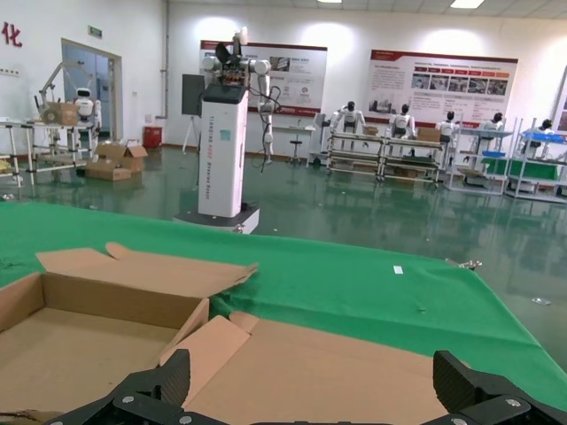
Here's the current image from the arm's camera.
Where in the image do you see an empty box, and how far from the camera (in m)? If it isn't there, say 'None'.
81,340, 0.4 m
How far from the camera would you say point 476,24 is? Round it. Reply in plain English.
Point 476,24 lies at roughly 5.8 m from the camera.
